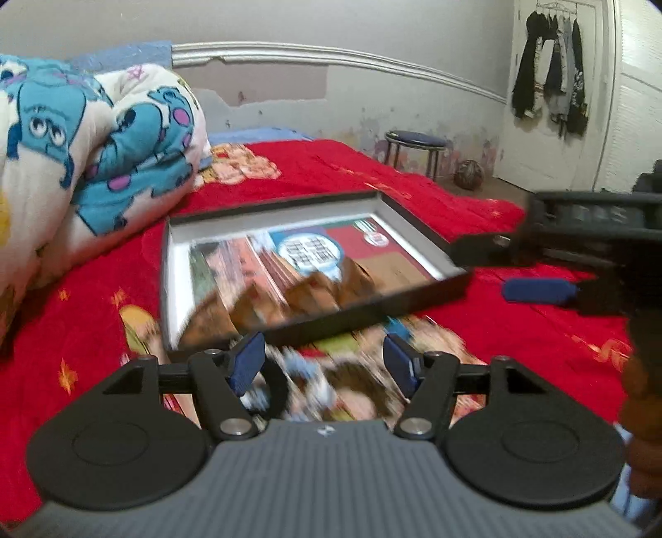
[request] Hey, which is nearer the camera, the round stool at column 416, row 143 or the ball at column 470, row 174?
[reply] round stool
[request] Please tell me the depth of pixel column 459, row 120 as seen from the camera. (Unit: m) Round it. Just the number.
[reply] 2.0
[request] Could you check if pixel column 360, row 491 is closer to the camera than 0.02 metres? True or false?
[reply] False.
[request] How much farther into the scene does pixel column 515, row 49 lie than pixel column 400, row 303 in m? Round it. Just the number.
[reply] 1.6
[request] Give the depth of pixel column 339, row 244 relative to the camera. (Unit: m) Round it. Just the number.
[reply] 0.4
